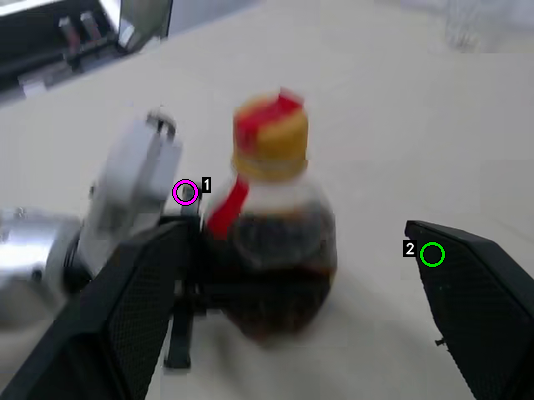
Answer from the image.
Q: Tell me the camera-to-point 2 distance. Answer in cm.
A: 9.0 cm
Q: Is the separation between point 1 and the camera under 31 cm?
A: yes
